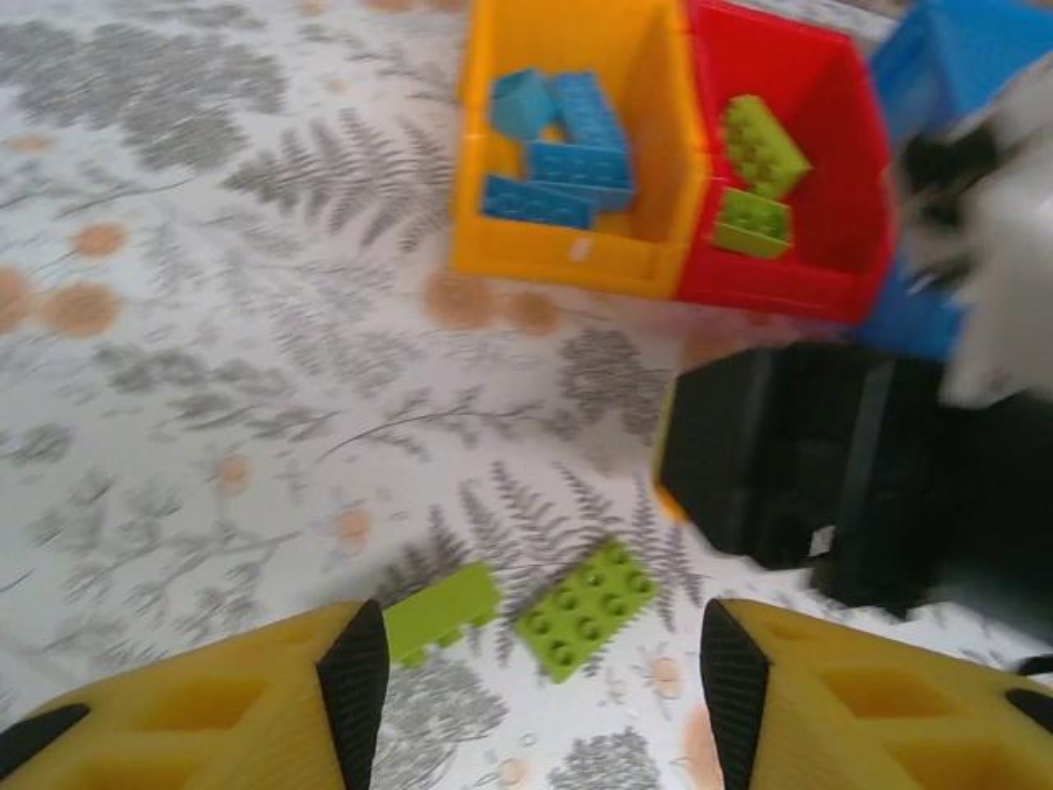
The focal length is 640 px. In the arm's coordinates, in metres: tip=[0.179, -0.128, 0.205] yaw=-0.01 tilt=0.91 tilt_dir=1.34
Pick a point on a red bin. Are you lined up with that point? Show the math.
Red bin: pixel (772, 280)
Going straight down, the gripper lands at: (415, 670)
Offset right in the image ≈ 0.176 m
Offset up in the image ≈ 0.194 m
Image right, in the arm's axes = (cos(yaw), sin(yaw)) = (cos(-0.01), sin(-0.01)) = (1.000, -0.010)
Image up, in the arm's axes = (-sin(yaw), cos(yaw)) = (0.010, 1.000)
Move = offset right · image right + offset up · image up = 0.176 · (1.000, -0.010) + 0.194 · (0.010, 1.000) = (0.178, 0.192) m
Goal = tip + move = (0.179, -0.128) + (0.178, 0.192) = (0.357, 0.064) m
Length of the move = √(0.178² + 0.192²) = 0.262 m
Lined up (within 0.02 m)? 0.262 ≥ 0.02, so no
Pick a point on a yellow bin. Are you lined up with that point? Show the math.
Yellow bin: pixel (566, 262)
Going straight down, the gripper lands at: (415, 670)
Offset right in the image ≈ 0.060 m
Offset up in the image ≈ 0.190 m
Image right, in the arm's axes = (cos(yaw), sin(yaw)) = (cos(-0.01), sin(-0.01)) = (1.000, -0.010)
Image up, in the arm's axes = (-sin(yaw), cos(yaw)) = (0.010, 1.000)
Move = offset right · image right + offset up · image up = 0.060 · (1.000, -0.010) + 0.190 · (0.010, 1.000) = (0.062, 0.189) m
Goal = tip + move = (0.179, -0.128) + (0.062, 0.189) = (0.241, 0.061) m
Length of the move = √(0.062² + 0.189²) = 0.199 m
Lined up (within 0.02 m)? 0.199 ≥ 0.02, so no
